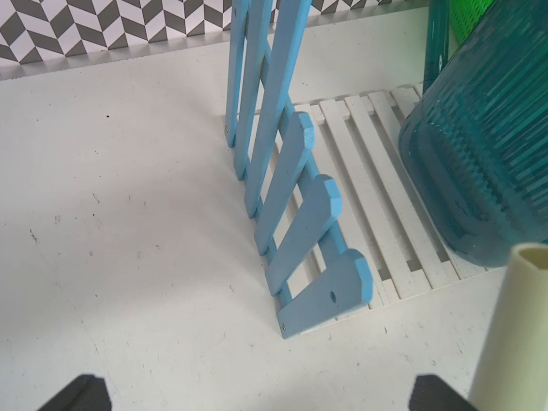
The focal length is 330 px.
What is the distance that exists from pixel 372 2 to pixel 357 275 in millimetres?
485

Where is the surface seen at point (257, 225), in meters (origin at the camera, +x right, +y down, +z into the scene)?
(-0.017, 0.017, 0.298)

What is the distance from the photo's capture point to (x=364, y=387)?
289mm

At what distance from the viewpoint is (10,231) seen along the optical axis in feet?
0.895

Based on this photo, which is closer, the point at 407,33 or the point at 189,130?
the point at 189,130

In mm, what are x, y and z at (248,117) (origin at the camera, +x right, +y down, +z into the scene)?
(-22, -67, 263)

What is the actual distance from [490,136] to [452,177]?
0.172ft

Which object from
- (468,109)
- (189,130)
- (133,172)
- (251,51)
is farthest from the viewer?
(189,130)

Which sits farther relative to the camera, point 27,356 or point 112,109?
point 112,109

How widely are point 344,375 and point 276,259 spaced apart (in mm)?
113

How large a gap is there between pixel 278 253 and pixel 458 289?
0.654ft

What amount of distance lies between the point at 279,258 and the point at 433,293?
0.566 feet

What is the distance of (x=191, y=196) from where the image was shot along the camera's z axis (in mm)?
322

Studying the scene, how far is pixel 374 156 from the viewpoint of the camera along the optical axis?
380 mm

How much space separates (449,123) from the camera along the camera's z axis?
0.306 metres

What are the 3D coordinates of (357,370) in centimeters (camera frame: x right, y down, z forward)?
(6.8, 13.1, 29.3)

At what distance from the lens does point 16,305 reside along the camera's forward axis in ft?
0.826

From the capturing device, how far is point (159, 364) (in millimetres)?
260

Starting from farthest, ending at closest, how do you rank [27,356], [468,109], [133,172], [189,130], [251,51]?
[189,130]
[133,172]
[468,109]
[27,356]
[251,51]

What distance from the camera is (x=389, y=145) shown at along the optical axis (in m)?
0.395

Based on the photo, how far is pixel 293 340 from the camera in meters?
0.290

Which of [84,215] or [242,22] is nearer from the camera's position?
[242,22]

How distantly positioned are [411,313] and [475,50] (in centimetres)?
21.6
